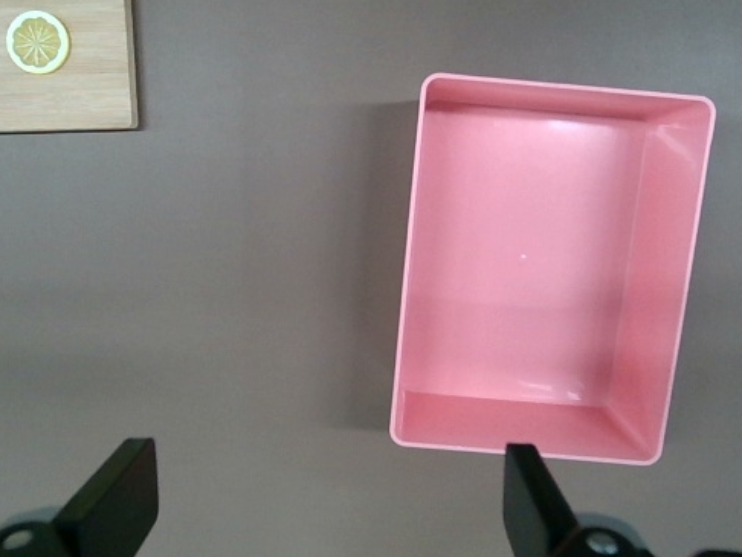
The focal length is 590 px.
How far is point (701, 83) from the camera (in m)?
0.572
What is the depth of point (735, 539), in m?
0.632
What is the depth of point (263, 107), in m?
0.582
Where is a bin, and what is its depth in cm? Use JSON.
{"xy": [678, 281], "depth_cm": 50.9}
